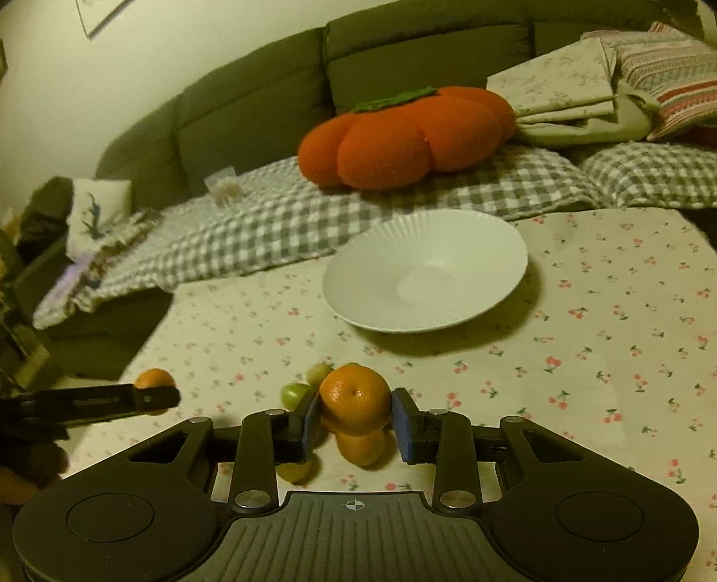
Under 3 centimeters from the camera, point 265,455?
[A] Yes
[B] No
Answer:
[B] No
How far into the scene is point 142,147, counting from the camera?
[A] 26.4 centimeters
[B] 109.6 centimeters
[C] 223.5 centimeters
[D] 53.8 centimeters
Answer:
[B] 109.6 centimeters
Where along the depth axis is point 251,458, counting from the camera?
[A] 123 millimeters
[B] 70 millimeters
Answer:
[B] 70 millimeters
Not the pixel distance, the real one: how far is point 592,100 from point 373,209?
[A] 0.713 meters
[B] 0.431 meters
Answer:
[B] 0.431 meters
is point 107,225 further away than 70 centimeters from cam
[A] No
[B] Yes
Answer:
[B] Yes
